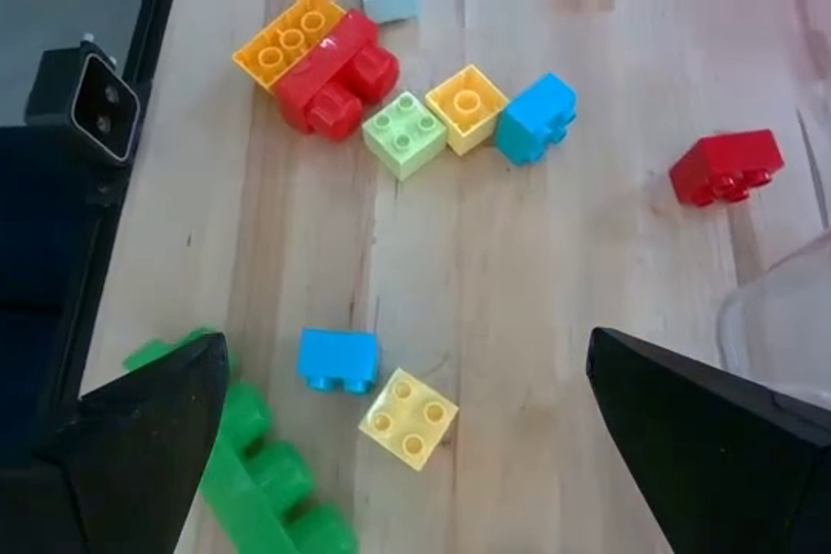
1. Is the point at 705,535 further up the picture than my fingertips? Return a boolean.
False.
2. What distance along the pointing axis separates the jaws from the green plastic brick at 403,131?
Looking down the gripper's axis, the fingertips are behind the green plastic brick at 403,131 by 6.7 inches.
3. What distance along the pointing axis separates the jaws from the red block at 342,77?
Looking down the gripper's axis, the fingertips are behind the red block at 342,77 by 7.5 inches.
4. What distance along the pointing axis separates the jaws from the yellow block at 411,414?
Looking down the gripper's axis, the fingertips are behind the yellow block at 411,414 by 3.3 inches.
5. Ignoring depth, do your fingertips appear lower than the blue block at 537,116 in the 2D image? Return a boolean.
True.
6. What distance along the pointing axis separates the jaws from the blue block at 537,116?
Looking down the gripper's axis, the fingertips are behind the blue block at 537,116 by 6.1 inches.
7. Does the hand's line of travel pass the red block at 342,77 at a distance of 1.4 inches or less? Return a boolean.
False
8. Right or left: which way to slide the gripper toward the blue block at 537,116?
The side of the gripper that the blue block at 537,116 is on is the right.
